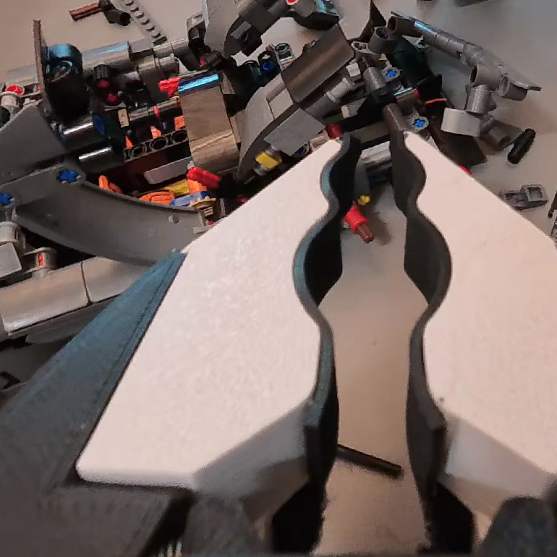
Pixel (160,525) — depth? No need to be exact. I'd say 7 cm.
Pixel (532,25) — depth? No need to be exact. I'd say 25 cm.
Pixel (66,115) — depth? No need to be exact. I'd say 14 cm.
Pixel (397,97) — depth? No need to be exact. I'd say 23 cm.
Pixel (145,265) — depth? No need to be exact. I'd say 18 cm.
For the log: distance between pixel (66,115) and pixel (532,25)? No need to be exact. That's roughly 22 cm.
